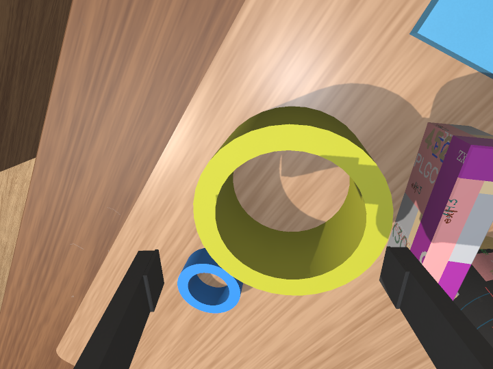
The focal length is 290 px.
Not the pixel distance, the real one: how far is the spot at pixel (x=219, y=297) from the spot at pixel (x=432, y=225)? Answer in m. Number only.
0.157
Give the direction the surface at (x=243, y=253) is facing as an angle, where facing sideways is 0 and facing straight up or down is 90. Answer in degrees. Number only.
0
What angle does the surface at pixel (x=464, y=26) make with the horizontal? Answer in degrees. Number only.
0
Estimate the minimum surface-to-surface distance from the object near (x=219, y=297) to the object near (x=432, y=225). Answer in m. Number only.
0.104
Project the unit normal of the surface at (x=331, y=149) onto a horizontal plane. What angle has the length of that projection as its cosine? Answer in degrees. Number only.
90
